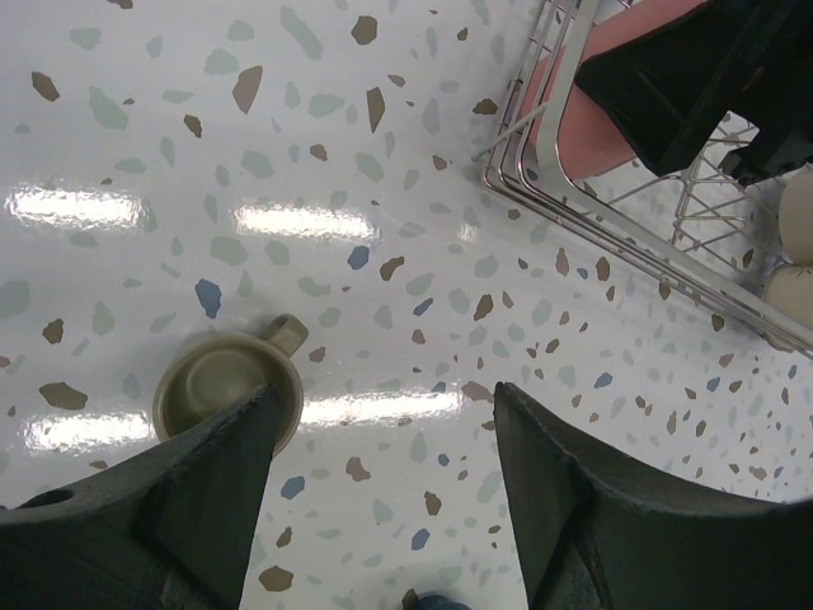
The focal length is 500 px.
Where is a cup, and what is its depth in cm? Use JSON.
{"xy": [224, 367], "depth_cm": 27.0}
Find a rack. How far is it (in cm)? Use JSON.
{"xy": [715, 250], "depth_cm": 43.5}
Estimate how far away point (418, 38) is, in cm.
30.7
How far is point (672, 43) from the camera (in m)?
0.206
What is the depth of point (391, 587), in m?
0.333
